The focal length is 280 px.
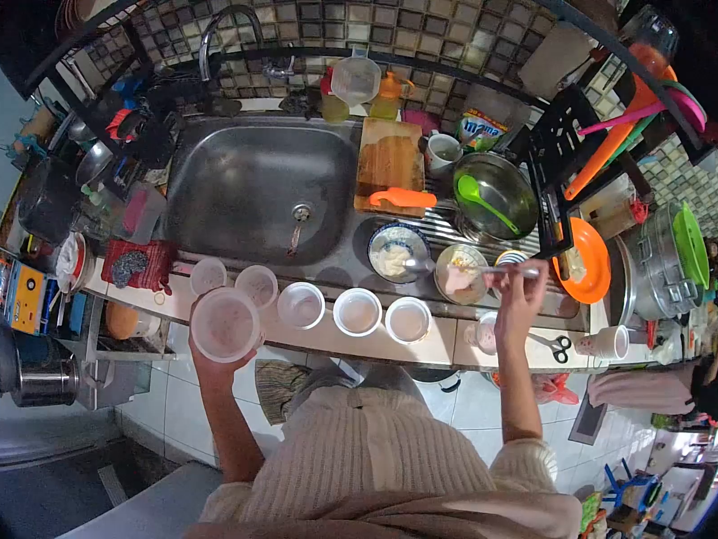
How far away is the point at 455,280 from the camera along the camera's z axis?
0.51 meters

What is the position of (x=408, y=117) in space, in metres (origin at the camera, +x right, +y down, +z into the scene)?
(0.125, -0.381, 0.612)

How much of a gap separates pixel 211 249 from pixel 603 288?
1.04 meters

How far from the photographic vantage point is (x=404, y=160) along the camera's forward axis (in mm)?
528

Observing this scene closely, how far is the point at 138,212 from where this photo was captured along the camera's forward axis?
465 mm

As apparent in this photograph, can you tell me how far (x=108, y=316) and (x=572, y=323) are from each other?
5.829 ft

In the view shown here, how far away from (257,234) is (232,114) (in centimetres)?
35.3

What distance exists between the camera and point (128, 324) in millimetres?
999

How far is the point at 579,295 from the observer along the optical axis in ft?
1.70

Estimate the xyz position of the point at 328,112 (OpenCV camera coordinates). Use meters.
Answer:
(-0.071, -0.380, 0.588)

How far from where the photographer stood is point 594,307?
20.32 inches

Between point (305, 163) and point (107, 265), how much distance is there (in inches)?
22.96

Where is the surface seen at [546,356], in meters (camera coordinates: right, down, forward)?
(0.411, 0.185, 0.477)

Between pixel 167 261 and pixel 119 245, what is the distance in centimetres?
17.2

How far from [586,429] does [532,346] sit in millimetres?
1722

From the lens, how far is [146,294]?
473 mm

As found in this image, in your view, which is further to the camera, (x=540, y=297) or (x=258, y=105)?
(x=258, y=105)

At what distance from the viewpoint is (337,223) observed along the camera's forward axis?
0.69 metres

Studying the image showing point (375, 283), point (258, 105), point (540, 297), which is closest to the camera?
point (540, 297)

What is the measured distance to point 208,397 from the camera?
26.8cm

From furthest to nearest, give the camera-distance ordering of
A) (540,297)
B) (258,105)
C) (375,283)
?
(258,105) > (375,283) > (540,297)
